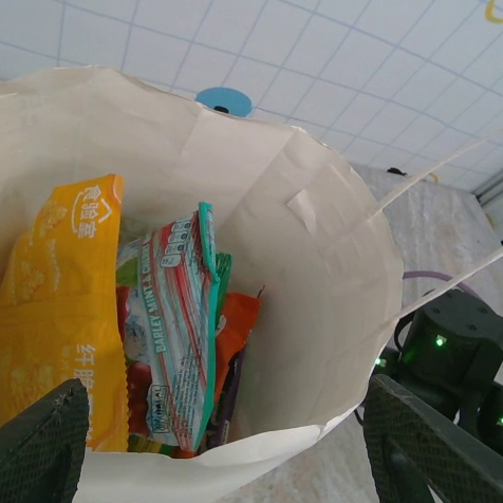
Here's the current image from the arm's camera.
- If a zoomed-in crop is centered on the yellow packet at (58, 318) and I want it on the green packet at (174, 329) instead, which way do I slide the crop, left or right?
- Right.
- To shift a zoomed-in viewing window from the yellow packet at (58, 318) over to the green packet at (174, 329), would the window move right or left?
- Right.
